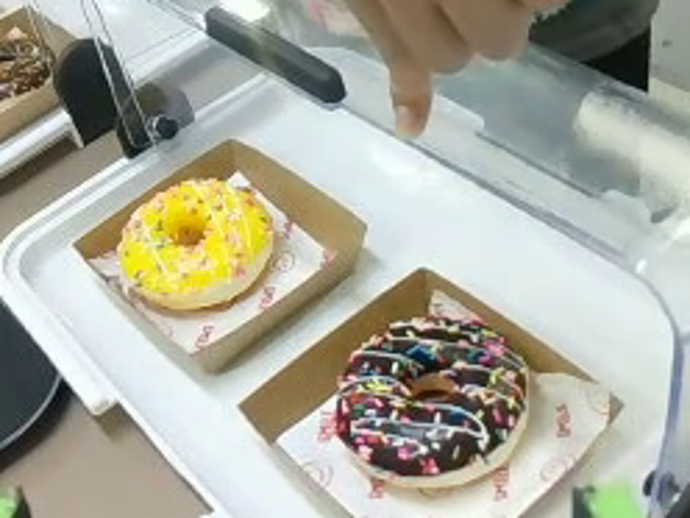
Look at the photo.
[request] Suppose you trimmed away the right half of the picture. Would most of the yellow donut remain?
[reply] yes
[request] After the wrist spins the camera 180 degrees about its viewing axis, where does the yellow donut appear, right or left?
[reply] right
